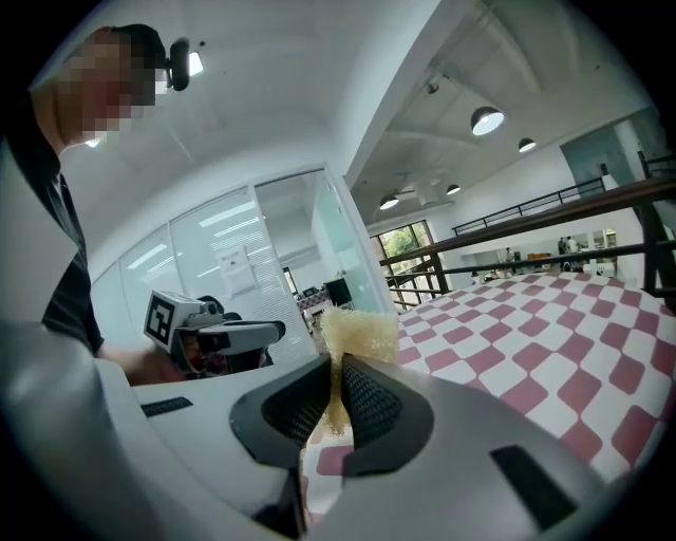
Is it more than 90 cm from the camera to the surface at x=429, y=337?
No.
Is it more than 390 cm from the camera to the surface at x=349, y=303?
No.
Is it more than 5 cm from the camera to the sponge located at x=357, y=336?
Yes.
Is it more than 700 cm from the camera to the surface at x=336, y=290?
No.
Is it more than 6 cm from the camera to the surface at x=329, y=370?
Yes.
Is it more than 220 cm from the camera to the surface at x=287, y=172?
No.
